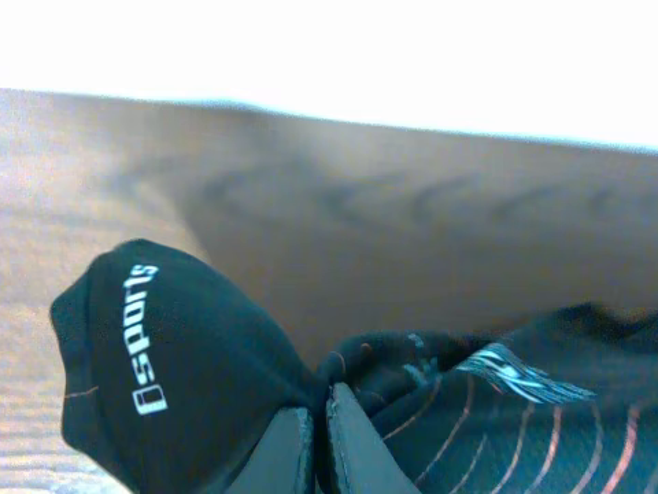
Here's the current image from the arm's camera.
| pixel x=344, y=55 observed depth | 404 millimetres |
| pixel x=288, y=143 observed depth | 455 millimetres |
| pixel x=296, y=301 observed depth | 407 millimetres |
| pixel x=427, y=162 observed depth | 496 millimetres |
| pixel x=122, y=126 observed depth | 412 millimetres |
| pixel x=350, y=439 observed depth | 67 millimetres |
